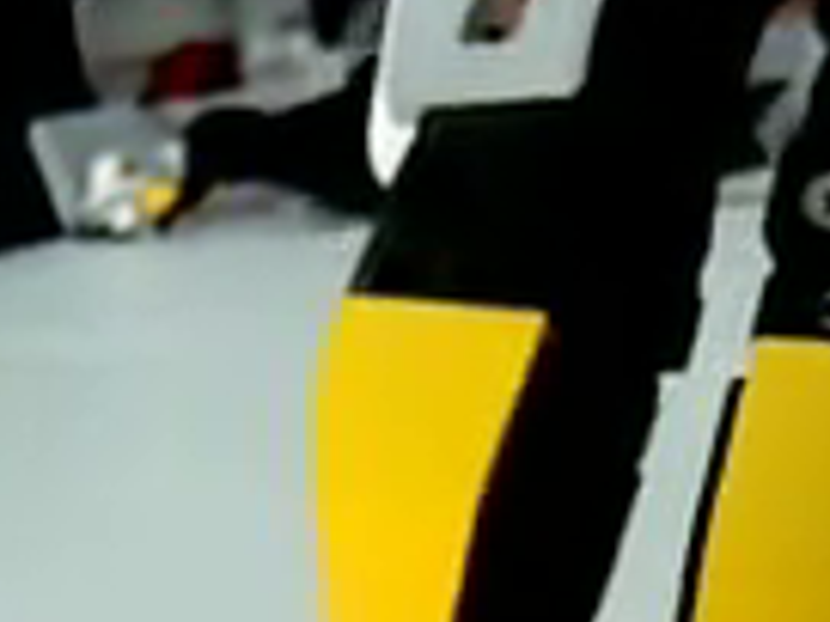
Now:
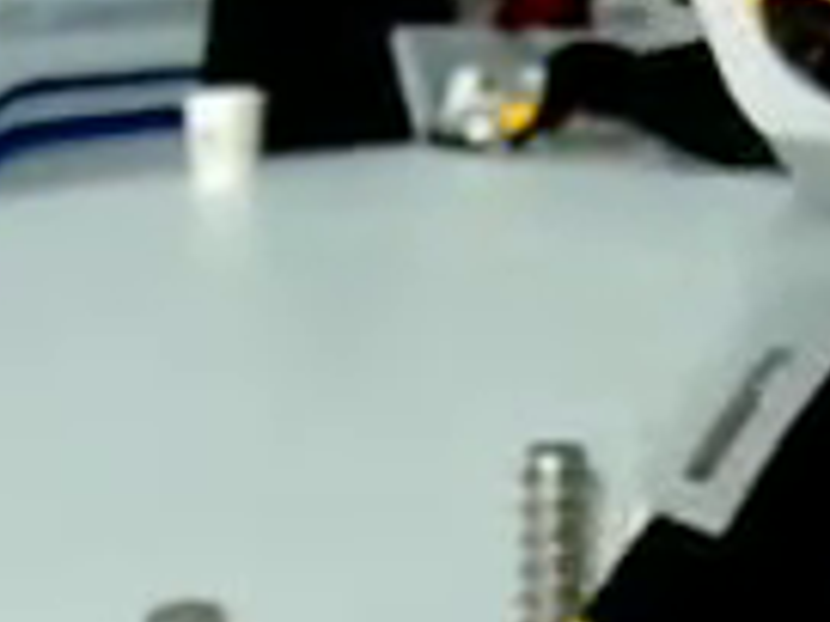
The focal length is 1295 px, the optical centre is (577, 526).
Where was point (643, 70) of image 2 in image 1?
[284, 128]
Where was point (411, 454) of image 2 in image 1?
[27, 620]
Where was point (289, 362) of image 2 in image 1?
out of view
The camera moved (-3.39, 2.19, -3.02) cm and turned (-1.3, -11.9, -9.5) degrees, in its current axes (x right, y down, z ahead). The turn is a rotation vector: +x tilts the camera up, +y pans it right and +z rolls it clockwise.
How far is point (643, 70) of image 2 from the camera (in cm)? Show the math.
Same point in image 1: (284, 128)
Lens distortion: too large to triangulate
Estimated depth ≈ 128.4 cm
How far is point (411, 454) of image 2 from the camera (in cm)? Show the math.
Same point in image 1: (27, 620)
Lens distortion: too large to triangulate
Estimated depth ≈ 41.4 cm
